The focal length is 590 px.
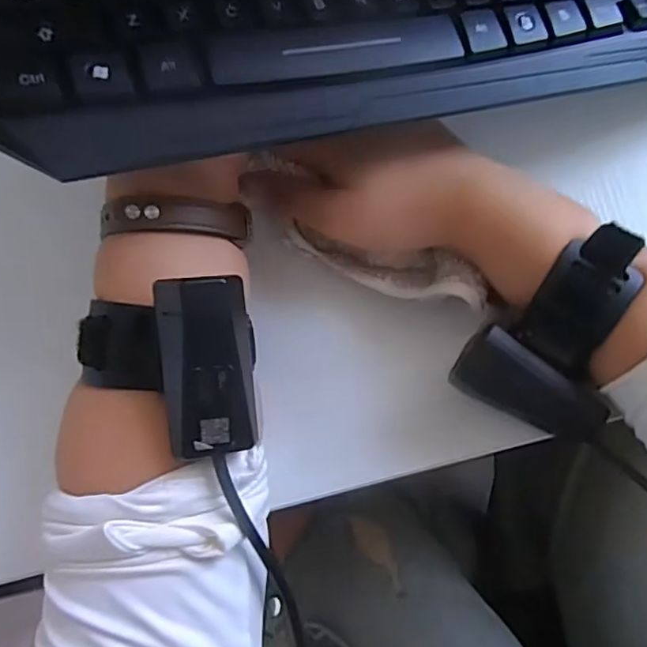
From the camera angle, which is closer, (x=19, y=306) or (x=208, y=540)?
(x=208, y=540)

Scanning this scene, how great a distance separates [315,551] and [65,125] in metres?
0.36

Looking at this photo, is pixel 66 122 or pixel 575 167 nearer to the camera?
pixel 66 122

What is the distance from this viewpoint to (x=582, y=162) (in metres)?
0.52

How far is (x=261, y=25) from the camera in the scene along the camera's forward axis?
0.814 feet

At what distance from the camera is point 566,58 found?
0.912 feet

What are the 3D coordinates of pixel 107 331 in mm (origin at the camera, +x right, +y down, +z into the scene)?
(-88, 3, 257)

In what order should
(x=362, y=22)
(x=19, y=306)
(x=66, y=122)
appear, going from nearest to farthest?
(x=66, y=122), (x=362, y=22), (x=19, y=306)

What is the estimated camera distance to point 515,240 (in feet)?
0.85

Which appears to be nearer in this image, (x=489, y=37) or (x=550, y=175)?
(x=489, y=37)

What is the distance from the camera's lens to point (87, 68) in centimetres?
22.9

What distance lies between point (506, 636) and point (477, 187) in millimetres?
380

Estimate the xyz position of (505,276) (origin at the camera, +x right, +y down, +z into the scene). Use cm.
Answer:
(8.7, -2.3, 27.1)

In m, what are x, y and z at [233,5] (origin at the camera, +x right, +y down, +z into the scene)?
(-0.035, -0.129, 0.248)

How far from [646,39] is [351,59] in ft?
0.54

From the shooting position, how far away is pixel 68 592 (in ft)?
0.80

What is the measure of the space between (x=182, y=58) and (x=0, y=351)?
322mm

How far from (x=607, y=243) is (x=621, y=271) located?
17 millimetres

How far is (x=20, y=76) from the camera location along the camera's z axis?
224 mm

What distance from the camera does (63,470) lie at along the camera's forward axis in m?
0.26

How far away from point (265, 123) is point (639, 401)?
0.20m

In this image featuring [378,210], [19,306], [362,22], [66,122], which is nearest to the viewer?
[66,122]

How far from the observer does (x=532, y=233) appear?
25.6 centimetres
